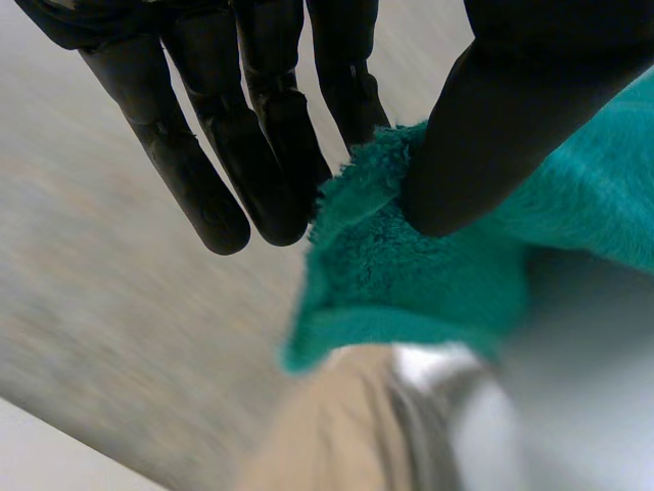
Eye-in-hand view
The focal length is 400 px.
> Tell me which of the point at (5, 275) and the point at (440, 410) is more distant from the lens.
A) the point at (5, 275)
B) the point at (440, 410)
A
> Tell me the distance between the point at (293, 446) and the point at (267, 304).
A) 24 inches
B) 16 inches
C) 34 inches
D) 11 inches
D
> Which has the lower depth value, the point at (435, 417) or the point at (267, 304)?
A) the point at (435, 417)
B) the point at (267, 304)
A
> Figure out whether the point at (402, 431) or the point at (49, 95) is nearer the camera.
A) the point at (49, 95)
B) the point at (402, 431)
B
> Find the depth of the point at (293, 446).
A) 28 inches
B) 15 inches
B
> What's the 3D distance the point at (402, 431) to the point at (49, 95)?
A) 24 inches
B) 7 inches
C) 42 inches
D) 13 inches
A
